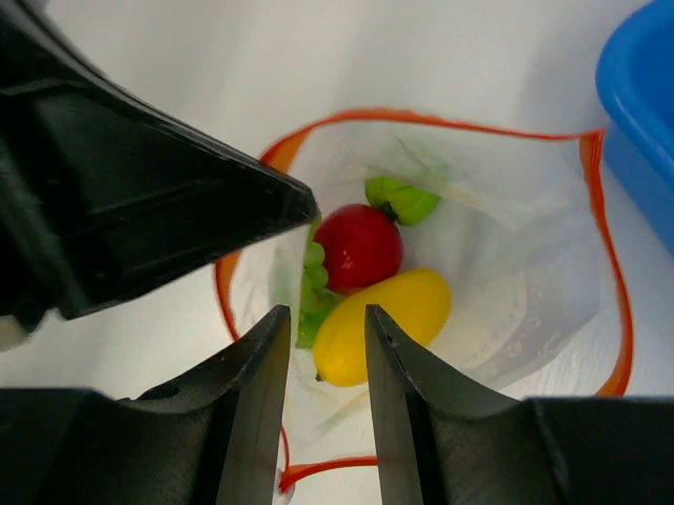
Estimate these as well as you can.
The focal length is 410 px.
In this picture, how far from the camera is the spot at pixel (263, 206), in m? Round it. about 0.14 m
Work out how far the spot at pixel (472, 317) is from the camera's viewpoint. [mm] about 352 mm
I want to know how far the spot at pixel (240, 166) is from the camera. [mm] about 134 mm
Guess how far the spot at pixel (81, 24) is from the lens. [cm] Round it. about 53 cm
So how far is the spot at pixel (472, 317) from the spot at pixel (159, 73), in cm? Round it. about 44 cm
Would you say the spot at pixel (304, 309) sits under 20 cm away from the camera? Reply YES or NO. NO
